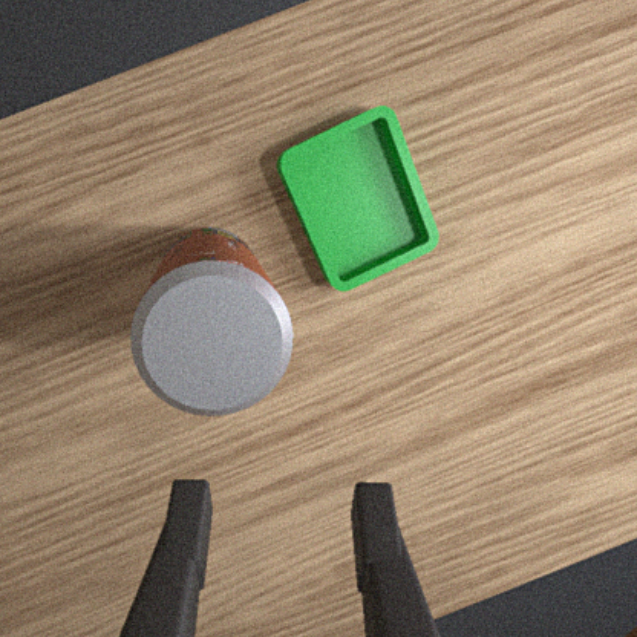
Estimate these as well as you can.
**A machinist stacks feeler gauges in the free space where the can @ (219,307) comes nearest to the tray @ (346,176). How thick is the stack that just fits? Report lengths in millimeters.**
30

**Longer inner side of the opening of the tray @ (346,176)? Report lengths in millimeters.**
69

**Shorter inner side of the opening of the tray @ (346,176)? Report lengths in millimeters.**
53

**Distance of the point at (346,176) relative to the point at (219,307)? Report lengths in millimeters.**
152

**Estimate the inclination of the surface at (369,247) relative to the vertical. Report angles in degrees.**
90

